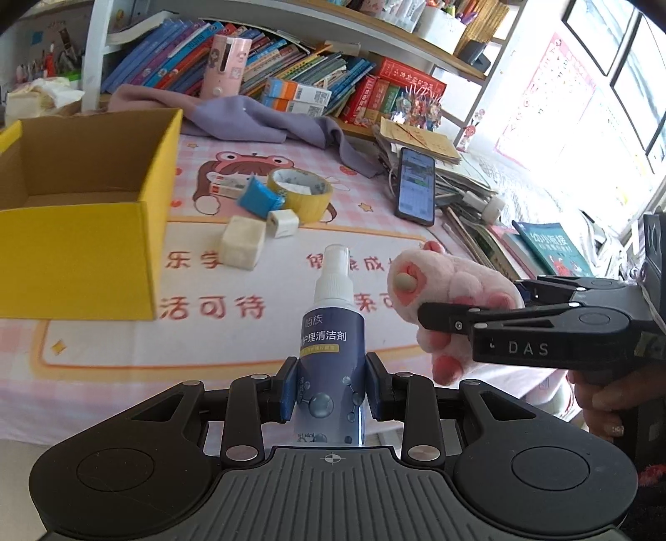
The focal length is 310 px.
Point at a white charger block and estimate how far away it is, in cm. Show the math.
Position in the image: (244, 235)
Edges: (221, 237), (262, 247)
Size in the image = √((262 − 221)² + (247 − 237)²) = 42 px
True size ≈ 4.2 cm
Distance from the camera = focal length × true size ÷ size in the image = 310 × 4.2 ÷ 42 = 31.0 cm
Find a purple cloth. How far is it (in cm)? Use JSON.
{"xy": [234, 117], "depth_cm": 49.4}
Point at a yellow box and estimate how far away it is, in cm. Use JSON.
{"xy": [86, 187], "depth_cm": 28.7}
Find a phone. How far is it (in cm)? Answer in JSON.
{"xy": [415, 205], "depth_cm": 52.0}
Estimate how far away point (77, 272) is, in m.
0.165
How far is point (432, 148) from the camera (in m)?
0.583
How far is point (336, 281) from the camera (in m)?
0.157
